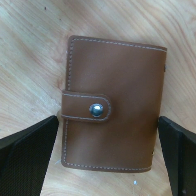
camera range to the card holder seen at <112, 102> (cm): 13.2
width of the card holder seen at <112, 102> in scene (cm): 7.7
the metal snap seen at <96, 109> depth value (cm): 12.9
